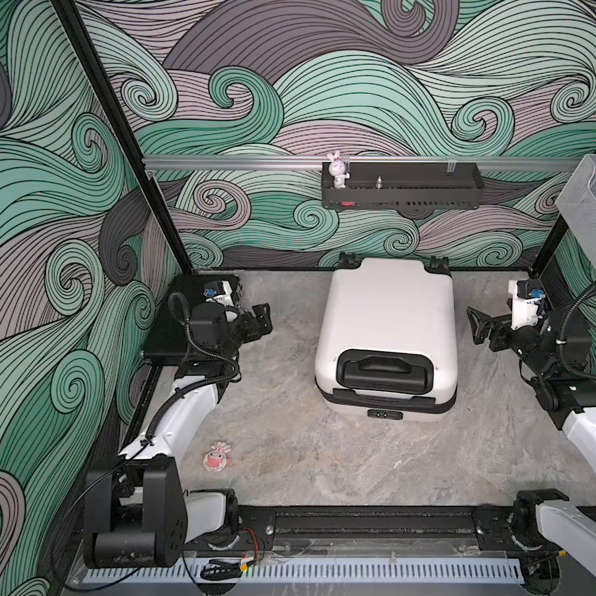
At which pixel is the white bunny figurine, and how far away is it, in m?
(336, 167), 0.894 m
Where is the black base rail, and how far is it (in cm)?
(285, 526), 76.2 cm
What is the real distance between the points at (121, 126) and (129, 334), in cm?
51.4
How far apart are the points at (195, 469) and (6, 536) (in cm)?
31.5
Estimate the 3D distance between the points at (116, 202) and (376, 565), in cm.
99.6
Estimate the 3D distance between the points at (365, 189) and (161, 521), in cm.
81.6
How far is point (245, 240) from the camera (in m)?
1.153
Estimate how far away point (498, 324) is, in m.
0.680
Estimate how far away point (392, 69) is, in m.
0.819
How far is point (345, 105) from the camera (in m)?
0.881
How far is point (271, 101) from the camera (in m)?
0.872
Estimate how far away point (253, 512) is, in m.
0.779
